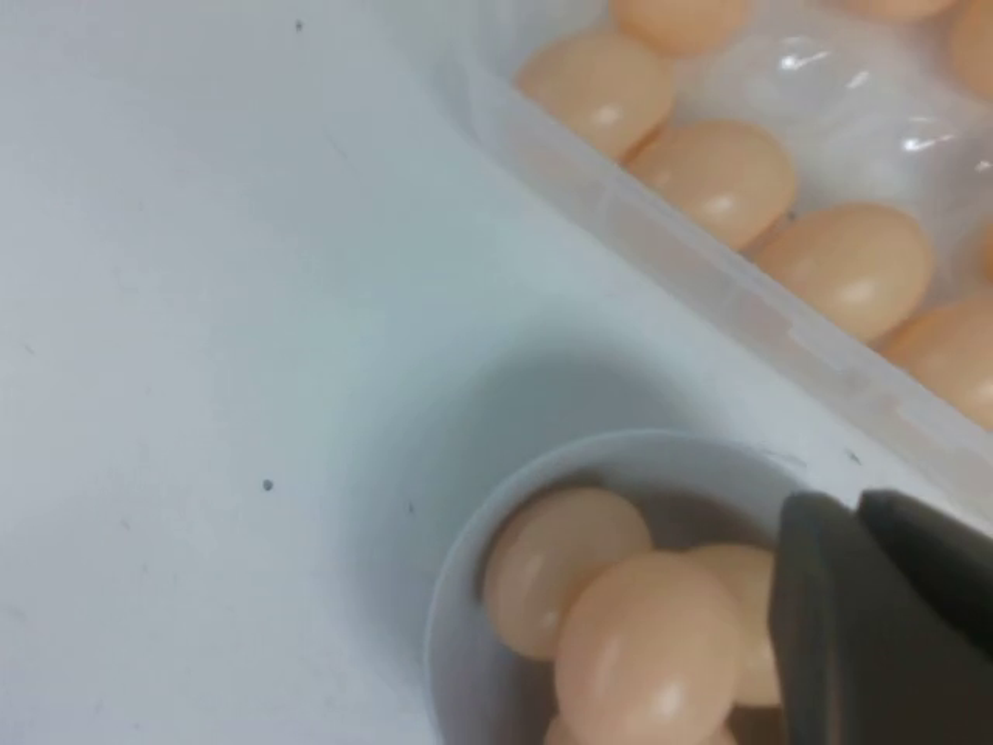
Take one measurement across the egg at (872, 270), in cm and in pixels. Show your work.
Real size ≈ 4.0 cm
Endpoints: (802, 217), (917, 304)
Size in pixels = √((917 − 802)² + (304 − 217)²) = 144 px
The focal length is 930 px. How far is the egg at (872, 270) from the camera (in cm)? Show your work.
Distance = focal length × real size / size in pixels = 930 × 4.0 / 144 = 25.8 cm
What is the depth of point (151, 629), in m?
0.30
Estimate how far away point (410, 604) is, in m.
0.29
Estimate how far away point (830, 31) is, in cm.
31.2
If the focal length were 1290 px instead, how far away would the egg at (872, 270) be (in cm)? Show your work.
Distance = focal length × real size / size in pixels = 1290 × 4.0 / 144 = 35.8 cm
